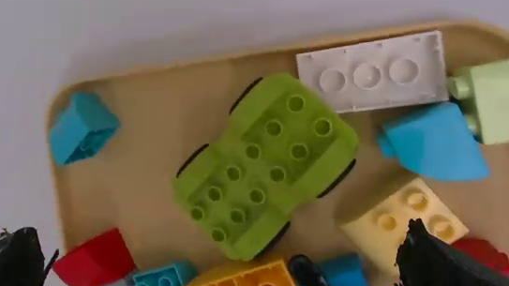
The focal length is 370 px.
If this photo were flipped left to right, would the white block at pixel (395, 71) appear to the left or right of the red block at pixel (101, 261)?
=> Left
From the camera's perspective, should a hand pushing the white block at pixel (395, 71) sideways away from the gripper start on its right or left side?
=> Left
Which way, right or left, would the red block at pixel (101, 261) travel in the picture if someone kicked it straight at the pale green block at pixel (481, 87)?
=> Right
Of the two upright gridlines in a rule-of-thirds overlay, which one, right or left, is more distant from the blue curved block at pixel (432, 142)?
=> Left
Were the two exactly the same model, which would appear bigger in this gripper's view, the red block at pixel (101, 261) or the pale green block at pixel (481, 87)?
=> The pale green block
If the items were numbered upward starting from the bottom of the picture, which of the red block at pixel (101, 261) or the white block at pixel (395, 71) gets the smaller number?
=> The red block
